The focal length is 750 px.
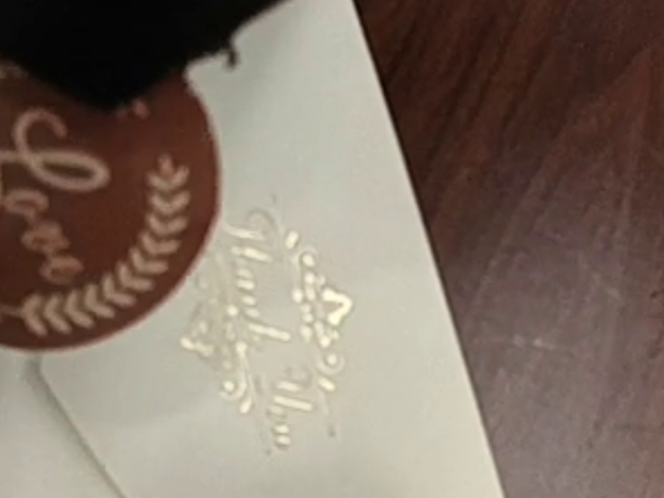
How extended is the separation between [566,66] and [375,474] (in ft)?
0.26

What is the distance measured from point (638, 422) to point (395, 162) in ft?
0.19

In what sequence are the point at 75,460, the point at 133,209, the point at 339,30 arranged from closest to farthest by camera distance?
1. the point at 133,209
2. the point at 75,460
3. the point at 339,30

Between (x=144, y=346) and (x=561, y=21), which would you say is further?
(x=561, y=21)

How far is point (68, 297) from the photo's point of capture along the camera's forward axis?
0.06 metres

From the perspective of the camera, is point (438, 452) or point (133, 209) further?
point (438, 452)

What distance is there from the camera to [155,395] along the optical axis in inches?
4.06

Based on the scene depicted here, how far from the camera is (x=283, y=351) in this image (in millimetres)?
108

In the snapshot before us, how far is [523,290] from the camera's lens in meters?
0.12

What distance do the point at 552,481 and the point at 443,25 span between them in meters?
0.08

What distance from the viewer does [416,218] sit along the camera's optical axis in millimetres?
116

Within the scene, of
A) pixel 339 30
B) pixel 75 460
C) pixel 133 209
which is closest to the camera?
pixel 133 209

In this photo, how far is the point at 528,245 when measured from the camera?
0.12 meters

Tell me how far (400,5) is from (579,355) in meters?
0.07

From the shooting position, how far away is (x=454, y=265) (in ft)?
0.38

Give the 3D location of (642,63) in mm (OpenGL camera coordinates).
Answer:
(59, 35, -132)

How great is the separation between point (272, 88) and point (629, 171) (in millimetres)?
64

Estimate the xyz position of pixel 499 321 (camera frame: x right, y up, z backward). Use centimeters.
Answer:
(2.6, -1.1, -11.5)

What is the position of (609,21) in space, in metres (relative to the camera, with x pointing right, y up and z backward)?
(0.053, 0.043, -0.133)

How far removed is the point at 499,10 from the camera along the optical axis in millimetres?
130

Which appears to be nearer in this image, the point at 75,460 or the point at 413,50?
the point at 75,460

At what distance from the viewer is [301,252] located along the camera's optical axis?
11.2cm
